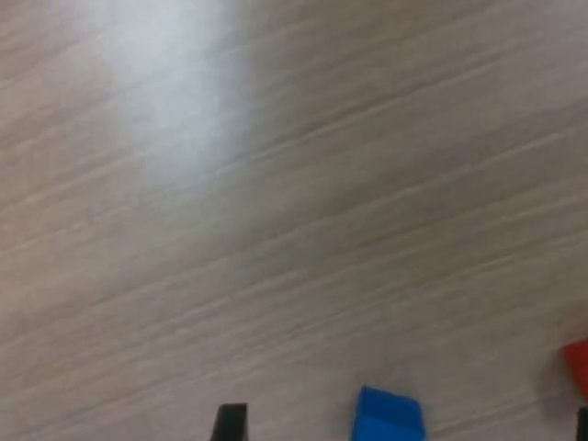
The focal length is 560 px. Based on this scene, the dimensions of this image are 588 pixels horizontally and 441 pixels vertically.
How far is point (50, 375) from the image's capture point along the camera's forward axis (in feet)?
0.87

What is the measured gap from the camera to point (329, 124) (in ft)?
0.77

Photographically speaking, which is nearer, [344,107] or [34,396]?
[344,107]

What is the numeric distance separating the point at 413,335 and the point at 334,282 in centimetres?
4.1

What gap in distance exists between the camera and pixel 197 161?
24.4 centimetres

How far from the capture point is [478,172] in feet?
0.76

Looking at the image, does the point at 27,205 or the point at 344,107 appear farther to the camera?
the point at 27,205

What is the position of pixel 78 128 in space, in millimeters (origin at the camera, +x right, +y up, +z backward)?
(-94, 41, -248)

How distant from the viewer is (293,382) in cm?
25.2

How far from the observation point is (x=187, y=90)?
240mm

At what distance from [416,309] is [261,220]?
7.7cm

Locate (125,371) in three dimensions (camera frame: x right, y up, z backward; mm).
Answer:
(-77, -69, -261)

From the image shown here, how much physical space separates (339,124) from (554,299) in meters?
0.11

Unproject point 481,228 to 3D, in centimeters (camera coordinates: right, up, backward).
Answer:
(7.8, -0.2, -23.3)

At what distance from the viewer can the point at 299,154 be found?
238 millimetres

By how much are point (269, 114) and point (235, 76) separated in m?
0.02

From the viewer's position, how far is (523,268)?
234mm

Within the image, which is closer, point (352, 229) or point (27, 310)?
point (352, 229)

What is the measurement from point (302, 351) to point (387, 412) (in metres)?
0.04

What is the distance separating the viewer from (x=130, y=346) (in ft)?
0.85

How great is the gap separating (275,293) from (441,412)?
0.09 meters
